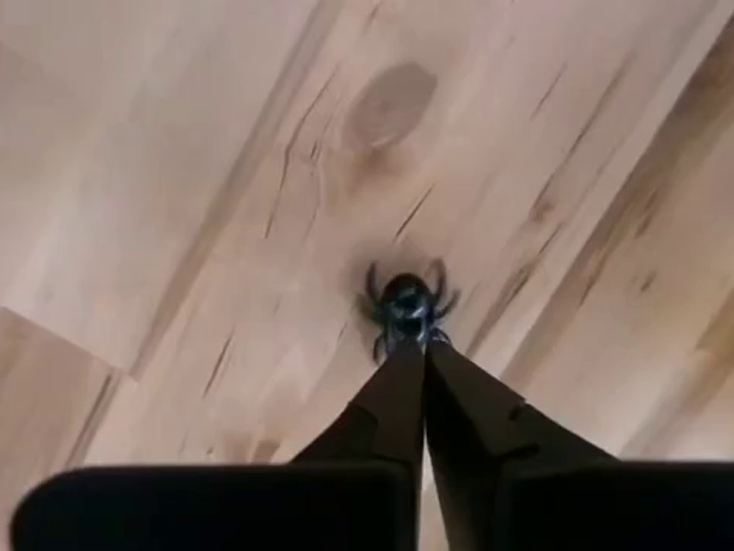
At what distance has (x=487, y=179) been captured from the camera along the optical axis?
0.134 metres

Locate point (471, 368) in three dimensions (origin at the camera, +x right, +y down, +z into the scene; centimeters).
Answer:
(1.9, 1.7, 8.8)

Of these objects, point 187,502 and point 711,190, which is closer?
point 187,502

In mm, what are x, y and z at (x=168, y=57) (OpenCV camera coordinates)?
(-52, -57, 130)

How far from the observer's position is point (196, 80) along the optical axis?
13.1 cm

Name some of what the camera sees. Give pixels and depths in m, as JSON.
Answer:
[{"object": "wooden table", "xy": [112, 182], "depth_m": 0.134}, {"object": "tiny black plastic spider", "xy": [404, 300], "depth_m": 0.135}]

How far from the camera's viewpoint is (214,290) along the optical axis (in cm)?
13.8

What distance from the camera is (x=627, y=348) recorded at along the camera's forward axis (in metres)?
0.139

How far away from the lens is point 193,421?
0.469 ft

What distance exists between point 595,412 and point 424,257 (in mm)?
68

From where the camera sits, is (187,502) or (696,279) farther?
(696,279)

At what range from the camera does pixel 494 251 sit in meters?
0.136

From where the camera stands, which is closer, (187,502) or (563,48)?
(187,502)

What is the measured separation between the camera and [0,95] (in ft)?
0.432

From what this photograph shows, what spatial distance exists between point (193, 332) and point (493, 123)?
0.100m

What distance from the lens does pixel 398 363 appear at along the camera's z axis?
89mm

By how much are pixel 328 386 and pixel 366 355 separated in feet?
0.046

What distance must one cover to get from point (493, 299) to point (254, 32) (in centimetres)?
9.6
